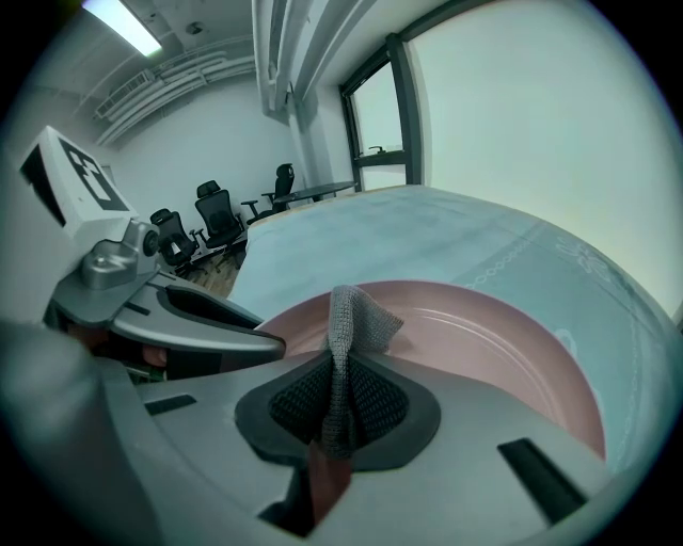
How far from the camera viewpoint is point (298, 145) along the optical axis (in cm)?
181.2

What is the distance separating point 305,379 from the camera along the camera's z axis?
0.234ft

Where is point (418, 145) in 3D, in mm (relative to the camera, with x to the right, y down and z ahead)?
(516, -829, 851)

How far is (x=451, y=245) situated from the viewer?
226mm

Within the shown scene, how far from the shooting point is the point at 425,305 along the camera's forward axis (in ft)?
0.426

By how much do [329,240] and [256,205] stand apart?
8.335ft

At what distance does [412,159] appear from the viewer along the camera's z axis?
2.938 feet

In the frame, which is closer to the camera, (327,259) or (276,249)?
(327,259)

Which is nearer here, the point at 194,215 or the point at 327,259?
the point at 327,259

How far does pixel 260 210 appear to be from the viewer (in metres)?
2.323

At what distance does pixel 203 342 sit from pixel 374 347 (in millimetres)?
115

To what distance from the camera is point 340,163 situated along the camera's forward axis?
1582 millimetres

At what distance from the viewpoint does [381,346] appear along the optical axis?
0.123 metres

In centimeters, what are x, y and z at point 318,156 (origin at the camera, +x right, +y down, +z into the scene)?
(-27.9, -142.8, 176.3)

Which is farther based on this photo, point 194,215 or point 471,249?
point 194,215

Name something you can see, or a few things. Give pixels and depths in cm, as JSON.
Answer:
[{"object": "grey knitted cloth", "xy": [350, 333], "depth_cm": 10.9}, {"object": "plate", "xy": [480, 341], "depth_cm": 9.9}]

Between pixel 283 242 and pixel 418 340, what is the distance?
305 millimetres

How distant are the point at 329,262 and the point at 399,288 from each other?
0.418 feet
